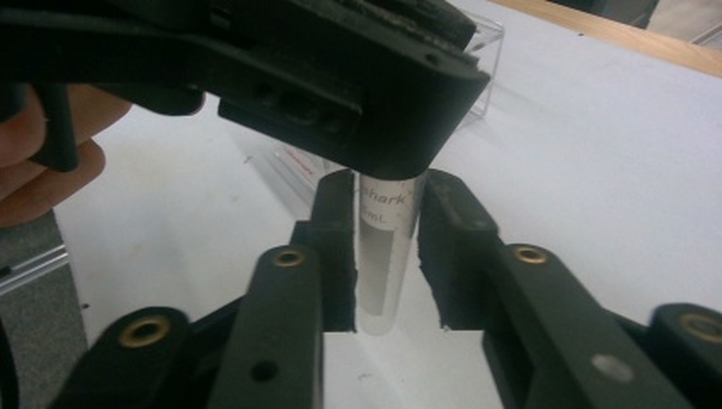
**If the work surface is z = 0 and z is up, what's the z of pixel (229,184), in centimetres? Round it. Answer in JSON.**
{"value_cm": 0}

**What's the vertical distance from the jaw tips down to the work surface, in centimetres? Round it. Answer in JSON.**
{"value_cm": 9}

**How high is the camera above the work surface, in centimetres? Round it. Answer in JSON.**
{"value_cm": 18}

